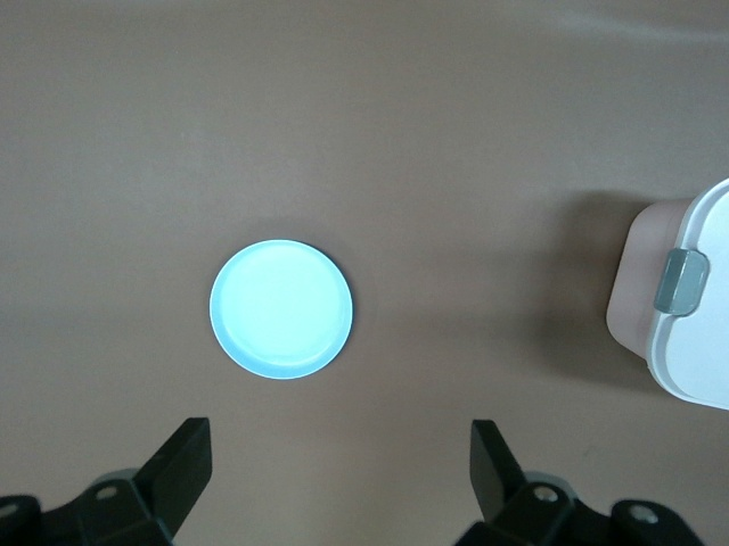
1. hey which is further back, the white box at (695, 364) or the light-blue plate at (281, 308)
the light-blue plate
